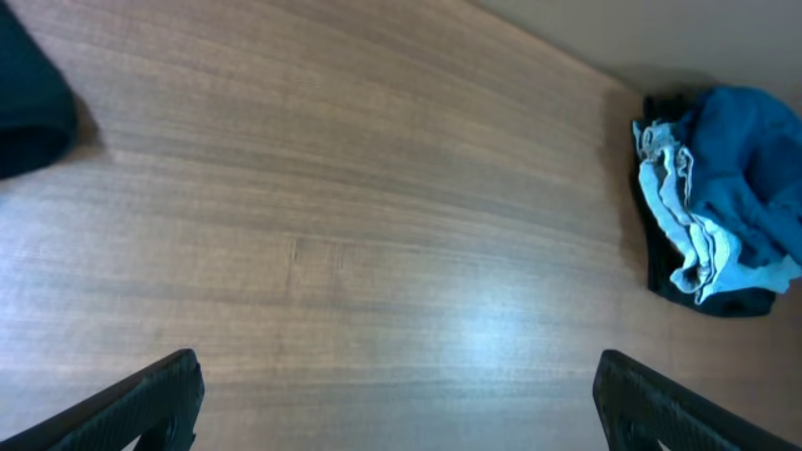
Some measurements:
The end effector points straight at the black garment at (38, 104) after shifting twenty centimetres left and four centimetres up.
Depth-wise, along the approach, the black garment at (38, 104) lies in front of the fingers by fifteen centimetres.
